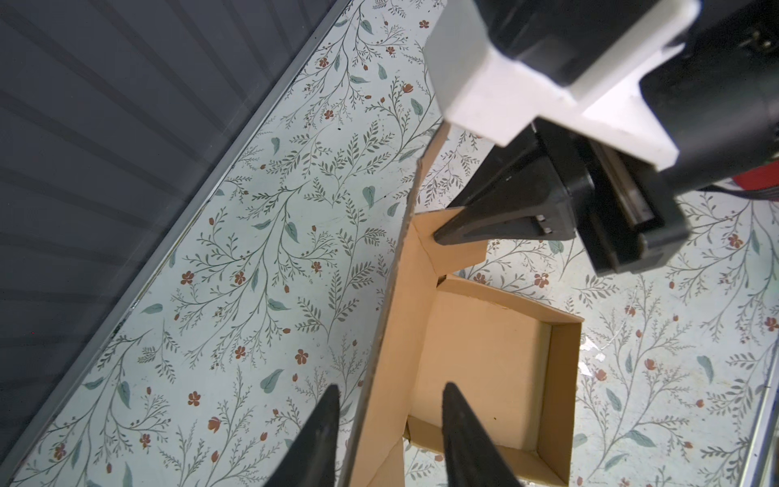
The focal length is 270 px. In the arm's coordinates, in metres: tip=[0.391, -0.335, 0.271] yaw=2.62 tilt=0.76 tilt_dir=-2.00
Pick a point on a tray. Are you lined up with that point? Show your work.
Tray: pixel (481, 363)
Going straight down, the gripper lands at: (407, 348)
Offset right in the image ≈ 0.083 m
Offset up in the image ≈ -0.014 m
Image right, in the arm's axes = (cos(yaw), sin(yaw)) = (cos(2.62), sin(2.62)) = (-0.867, 0.498)
Image up, in the arm's axes = (-sin(yaw), cos(yaw)) = (-0.498, -0.867)
Move = offset right × image right + offset up × image up = 0.083 × (-0.867, 0.498) + (-0.014) × (-0.498, -0.867) = (-0.065, 0.053) m
Goal = tip + move = (0.391, -0.335) + (-0.065, 0.053) = (0.326, -0.282) m
Length of the move = √((-0.065)² + 0.053²) = 0.084 m
Lined up (within 0.02 m)? 0.084 ≥ 0.02, so no
